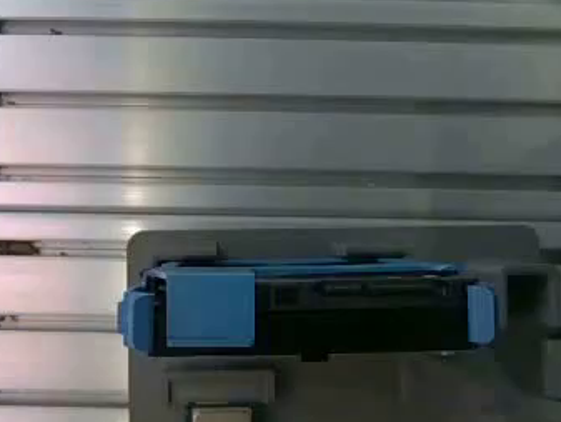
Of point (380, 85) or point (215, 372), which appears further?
point (380, 85)

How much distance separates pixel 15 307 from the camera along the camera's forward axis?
1.129ft

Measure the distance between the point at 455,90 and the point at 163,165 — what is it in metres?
0.164

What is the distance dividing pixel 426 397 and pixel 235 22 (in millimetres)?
224

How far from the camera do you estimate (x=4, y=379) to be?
0.342m

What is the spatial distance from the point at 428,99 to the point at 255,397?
18.4 centimetres

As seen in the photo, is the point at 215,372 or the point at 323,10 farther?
the point at 323,10

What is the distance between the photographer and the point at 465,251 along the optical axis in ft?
1.179

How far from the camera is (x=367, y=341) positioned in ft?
0.663

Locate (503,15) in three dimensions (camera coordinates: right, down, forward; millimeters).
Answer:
(122, -107, 373)

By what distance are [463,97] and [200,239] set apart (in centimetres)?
16.2

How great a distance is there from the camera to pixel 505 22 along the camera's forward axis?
14.68 inches

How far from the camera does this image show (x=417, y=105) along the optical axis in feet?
1.211

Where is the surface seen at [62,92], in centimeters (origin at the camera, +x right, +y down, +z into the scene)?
(-11.9, -6.4, 35.2)

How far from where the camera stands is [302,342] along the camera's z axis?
200 millimetres

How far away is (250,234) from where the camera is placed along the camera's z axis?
0.349m

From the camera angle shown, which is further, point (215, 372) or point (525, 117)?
point (525, 117)

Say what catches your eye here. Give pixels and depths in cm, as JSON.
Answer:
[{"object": "disk", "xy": [312, 307], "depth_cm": 20.1}, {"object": "slatted metal table", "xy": [278, 20], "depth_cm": 36.3}]
